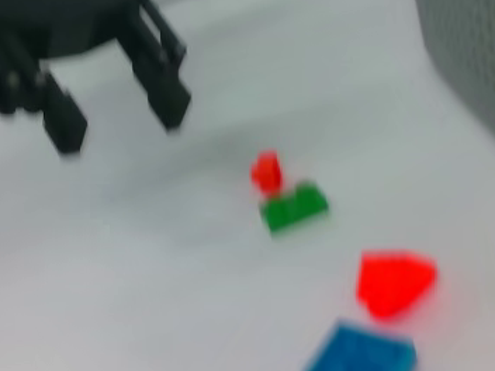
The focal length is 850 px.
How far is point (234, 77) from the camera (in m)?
0.600
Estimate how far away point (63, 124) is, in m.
0.369
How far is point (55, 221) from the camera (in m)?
0.499
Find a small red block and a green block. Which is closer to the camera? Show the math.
Small red block: pixel (395, 278), depth ≈ 35.4 cm
Green block: pixel (293, 208), depth ≈ 42.4 cm
Compare the depths: 35.4 < 42.4
Closer: small red block
